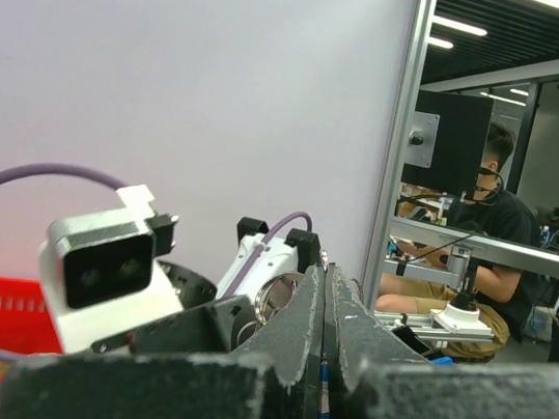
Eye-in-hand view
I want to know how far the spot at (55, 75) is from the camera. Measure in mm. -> 730
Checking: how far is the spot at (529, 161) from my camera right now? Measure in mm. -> 4845
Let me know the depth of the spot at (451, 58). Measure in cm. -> 533.4
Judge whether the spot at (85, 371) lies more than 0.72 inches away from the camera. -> yes
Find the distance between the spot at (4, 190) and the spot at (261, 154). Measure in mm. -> 407
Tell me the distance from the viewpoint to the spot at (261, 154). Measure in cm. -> 79.2
